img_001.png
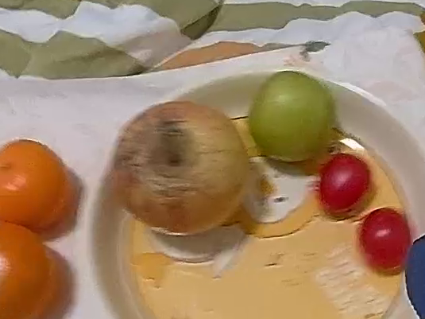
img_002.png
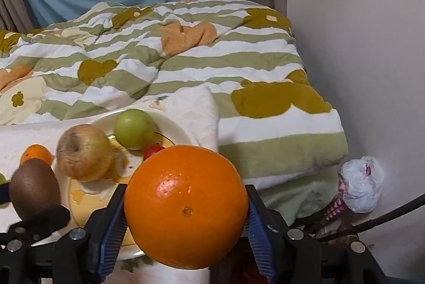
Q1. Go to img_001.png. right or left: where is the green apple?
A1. right

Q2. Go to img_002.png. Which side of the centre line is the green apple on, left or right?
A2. left

